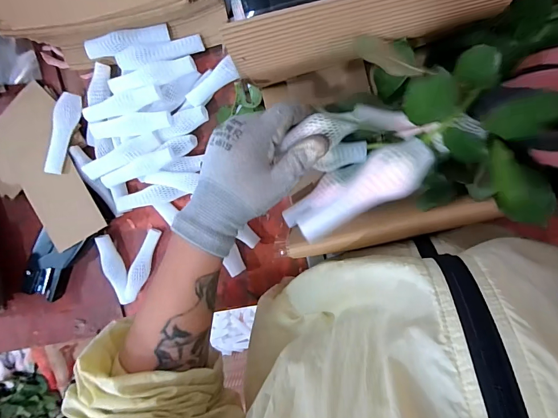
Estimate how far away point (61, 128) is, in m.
0.426
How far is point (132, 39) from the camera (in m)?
0.412
